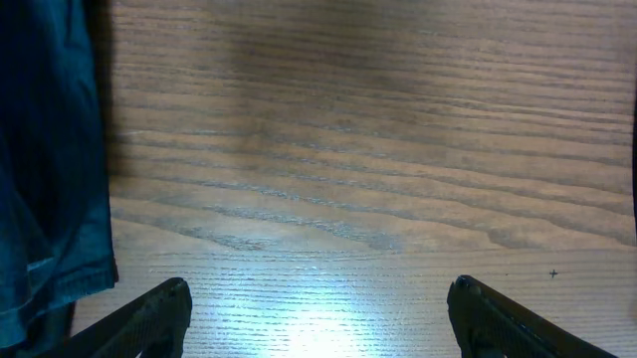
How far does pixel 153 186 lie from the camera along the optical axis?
19.2cm

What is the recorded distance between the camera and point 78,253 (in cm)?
17.7

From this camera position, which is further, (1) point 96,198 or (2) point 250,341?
(2) point 250,341

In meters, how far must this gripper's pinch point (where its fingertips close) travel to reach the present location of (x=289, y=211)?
0.107

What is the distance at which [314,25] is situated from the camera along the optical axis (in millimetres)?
193

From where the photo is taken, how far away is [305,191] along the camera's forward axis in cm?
20.0

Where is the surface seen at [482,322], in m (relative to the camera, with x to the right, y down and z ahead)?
(0.039, 0.035, 0.077)

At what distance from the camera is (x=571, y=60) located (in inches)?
8.18

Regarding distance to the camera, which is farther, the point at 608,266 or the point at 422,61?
the point at 608,266

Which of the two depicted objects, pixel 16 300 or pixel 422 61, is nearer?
pixel 16 300

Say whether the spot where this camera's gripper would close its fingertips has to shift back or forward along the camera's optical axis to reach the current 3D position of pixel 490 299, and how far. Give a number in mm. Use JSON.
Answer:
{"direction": "back", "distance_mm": 20}

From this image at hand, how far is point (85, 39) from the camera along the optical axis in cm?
16.2

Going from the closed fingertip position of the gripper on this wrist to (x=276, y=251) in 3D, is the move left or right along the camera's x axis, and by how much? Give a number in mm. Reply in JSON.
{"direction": "left", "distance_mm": 27}

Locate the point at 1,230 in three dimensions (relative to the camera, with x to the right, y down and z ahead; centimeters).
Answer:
(-12.4, 2.0, 12.4)

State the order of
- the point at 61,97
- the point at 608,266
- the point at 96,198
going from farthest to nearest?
the point at 608,266
the point at 96,198
the point at 61,97

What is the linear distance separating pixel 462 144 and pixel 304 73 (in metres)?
0.109

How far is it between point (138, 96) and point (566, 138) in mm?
271

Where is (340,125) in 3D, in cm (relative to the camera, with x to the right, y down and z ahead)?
(1.2, -3.3, 19.9)

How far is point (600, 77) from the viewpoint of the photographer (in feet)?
0.689

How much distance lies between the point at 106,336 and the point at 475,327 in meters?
0.082

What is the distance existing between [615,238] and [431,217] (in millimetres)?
133

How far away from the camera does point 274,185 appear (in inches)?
7.80

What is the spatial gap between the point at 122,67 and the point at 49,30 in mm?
37

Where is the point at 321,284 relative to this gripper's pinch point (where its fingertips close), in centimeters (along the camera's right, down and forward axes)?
(0.2, 3.3, 11.0)

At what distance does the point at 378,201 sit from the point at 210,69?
12.9 cm

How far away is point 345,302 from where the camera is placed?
207 mm

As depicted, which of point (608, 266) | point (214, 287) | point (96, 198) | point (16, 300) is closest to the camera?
point (16, 300)
